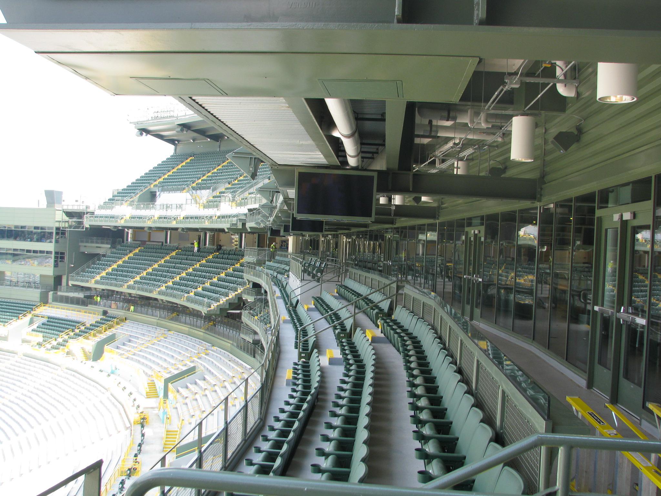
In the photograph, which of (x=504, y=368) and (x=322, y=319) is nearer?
(x=504, y=368)

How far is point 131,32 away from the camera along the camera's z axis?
1926 mm

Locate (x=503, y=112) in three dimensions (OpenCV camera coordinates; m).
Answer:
(1.95, -1.52, 4.99)

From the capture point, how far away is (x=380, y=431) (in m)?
4.79

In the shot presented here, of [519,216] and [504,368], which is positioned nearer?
[504,368]

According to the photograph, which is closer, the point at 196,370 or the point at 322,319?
the point at 322,319

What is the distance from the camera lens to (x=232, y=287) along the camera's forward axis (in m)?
26.1

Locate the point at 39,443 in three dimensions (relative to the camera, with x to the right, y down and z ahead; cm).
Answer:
(-1067, 717, 1625)

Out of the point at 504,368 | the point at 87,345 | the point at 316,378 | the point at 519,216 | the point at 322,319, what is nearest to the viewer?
the point at 504,368

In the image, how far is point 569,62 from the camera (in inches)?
186

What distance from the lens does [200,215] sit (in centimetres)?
3167

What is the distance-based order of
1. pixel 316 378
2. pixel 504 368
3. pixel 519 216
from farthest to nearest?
1. pixel 519 216
2. pixel 316 378
3. pixel 504 368

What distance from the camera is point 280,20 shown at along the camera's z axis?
1.86 metres

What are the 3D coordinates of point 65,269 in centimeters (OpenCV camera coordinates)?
(-2256, 183, 3775)

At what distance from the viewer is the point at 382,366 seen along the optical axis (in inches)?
286

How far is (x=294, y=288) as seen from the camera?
18.5 metres

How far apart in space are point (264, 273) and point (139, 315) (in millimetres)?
12118

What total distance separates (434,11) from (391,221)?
13.7 meters

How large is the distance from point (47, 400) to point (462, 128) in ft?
69.4

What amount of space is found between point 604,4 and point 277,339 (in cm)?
833

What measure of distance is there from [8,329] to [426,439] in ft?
113

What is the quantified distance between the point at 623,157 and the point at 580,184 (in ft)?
2.88

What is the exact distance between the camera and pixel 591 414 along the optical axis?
3.90 metres
